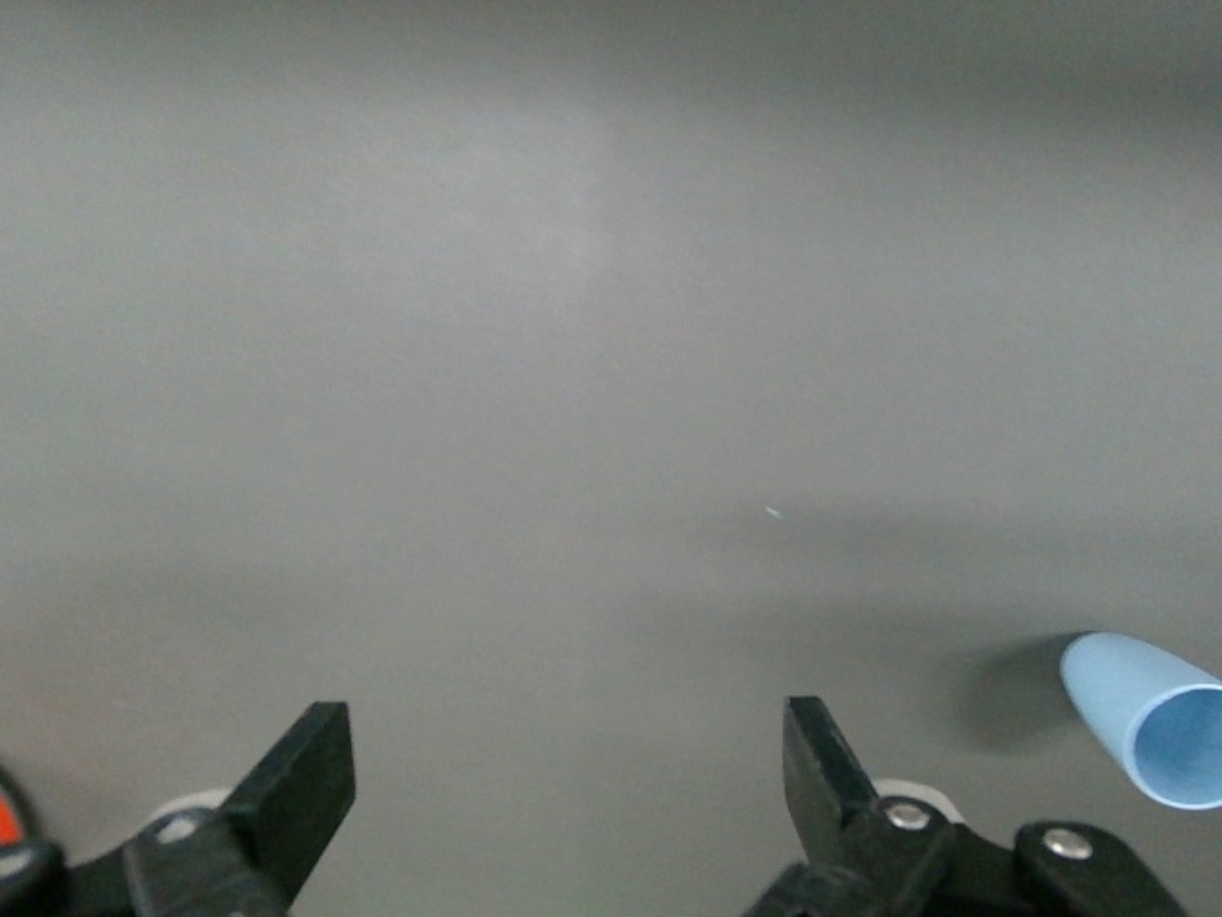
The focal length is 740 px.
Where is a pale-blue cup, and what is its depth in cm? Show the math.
Location: (1152, 744)
Endpoints: (1141, 642), (1141, 789)
Apparent size = 789 - 642 = 147 px
Physical size ~ 9.3 cm
Distance = focal length * physical size / apparent size = 740 * 9.3 / 147 = 46.8 cm
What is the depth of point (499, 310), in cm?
51.5
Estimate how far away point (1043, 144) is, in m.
0.47
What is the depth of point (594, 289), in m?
0.51
